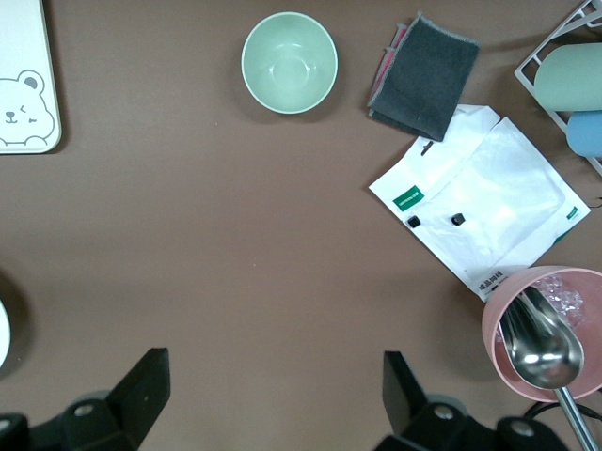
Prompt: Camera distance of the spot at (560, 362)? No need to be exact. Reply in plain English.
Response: From the lens, the spot at (560, 362) is about 496 mm away.

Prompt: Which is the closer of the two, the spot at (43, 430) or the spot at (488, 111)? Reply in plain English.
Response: Measured from the camera, the closer of the spot at (43, 430) and the spot at (488, 111) is the spot at (43, 430).

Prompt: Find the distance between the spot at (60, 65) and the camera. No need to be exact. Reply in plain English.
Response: From the viewpoint of this photo, the spot at (60, 65) is 489 mm away.

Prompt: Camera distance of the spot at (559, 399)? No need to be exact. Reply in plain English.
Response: Looking through the camera, the spot at (559, 399) is about 497 mm away.

